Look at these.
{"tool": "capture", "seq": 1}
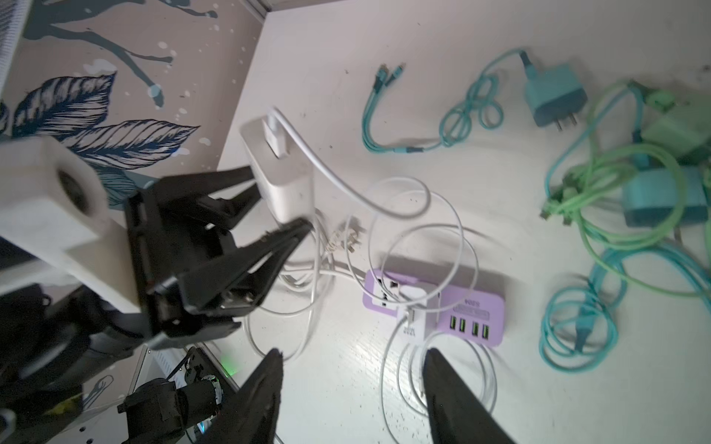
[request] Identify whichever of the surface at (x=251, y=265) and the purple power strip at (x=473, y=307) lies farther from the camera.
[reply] the purple power strip at (x=473, y=307)
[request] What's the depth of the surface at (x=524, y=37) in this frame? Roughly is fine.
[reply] approx. 30 cm
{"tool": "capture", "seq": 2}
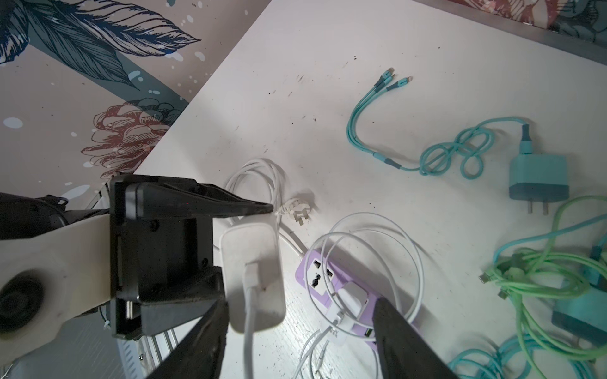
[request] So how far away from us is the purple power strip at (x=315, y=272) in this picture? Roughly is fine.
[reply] approx. 29 cm
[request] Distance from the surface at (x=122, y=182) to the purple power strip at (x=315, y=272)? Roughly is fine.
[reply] approx. 23 cm
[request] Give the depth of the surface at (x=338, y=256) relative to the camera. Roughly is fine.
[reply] approx. 32 cm
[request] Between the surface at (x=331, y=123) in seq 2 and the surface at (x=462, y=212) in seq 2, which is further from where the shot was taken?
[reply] the surface at (x=331, y=123) in seq 2
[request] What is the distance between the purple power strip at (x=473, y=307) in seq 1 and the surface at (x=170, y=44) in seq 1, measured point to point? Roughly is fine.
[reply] approx. 72 cm
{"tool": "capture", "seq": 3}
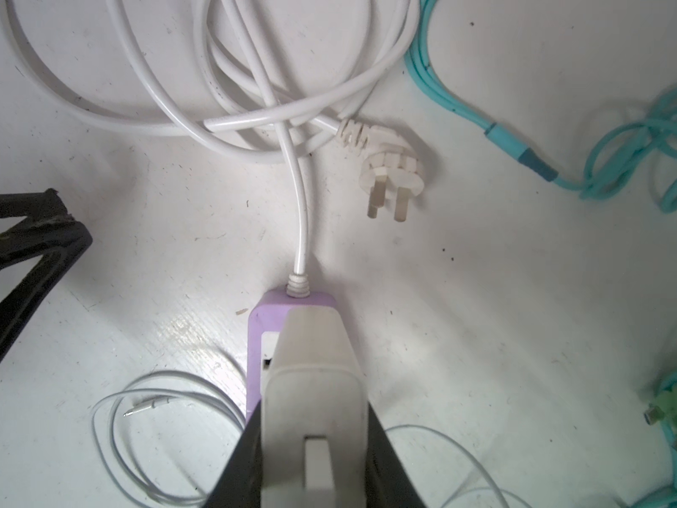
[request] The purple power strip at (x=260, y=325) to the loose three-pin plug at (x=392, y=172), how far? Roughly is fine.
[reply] approx. 10 cm
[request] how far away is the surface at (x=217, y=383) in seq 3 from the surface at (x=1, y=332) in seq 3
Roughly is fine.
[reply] approx. 11 cm
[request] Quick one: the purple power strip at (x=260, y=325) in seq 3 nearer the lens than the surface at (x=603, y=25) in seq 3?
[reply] yes
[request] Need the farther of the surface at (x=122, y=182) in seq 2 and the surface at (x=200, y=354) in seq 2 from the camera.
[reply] the surface at (x=122, y=182) in seq 2
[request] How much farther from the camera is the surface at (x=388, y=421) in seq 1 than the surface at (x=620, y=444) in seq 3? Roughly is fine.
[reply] 12 cm
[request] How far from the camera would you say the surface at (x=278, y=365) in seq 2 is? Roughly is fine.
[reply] approx. 31 cm
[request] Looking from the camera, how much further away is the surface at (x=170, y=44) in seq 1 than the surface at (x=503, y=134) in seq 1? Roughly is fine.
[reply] approx. 22 cm
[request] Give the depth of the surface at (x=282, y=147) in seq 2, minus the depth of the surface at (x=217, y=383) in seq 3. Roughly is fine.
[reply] 22 cm
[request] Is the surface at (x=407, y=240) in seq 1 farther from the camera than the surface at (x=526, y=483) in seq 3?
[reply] yes
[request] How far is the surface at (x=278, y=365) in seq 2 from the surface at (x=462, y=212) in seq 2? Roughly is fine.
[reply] approx. 32 cm
